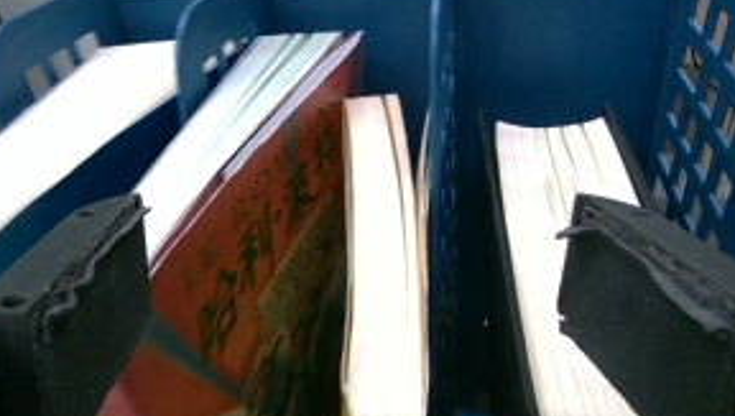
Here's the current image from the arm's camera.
Which of the red book at pixel x=261, y=266 and the surface at x=6, y=225 is at the greater distance from the camera? Format: JSON
=> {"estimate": "red book at pixel x=261, y=266"}
Which is nearer to us in this shot, the surface at x=583, y=44 or the surface at x=228, y=302? Format: JSON
=> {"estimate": "surface at x=228, y=302"}
Which sits further from the lens, the surface at x=65, y=123 or the surface at x=488, y=3? Format: JSON
=> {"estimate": "surface at x=488, y=3"}
Can you tell me which is farther away, the surface at x=82, y=44 or the surface at x=264, y=225? Format: JSON
=> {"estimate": "surface at x=82, y=44"}
